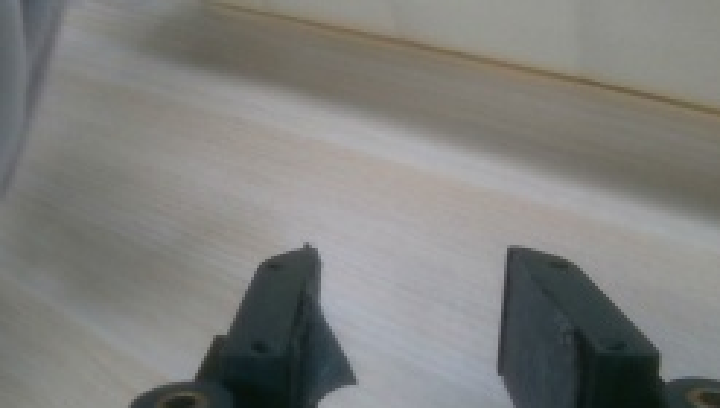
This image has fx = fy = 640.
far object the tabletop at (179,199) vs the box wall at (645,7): tabletop
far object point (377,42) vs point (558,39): point (377,42)
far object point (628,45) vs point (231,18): point (231,18)
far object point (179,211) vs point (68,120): point (68,120)
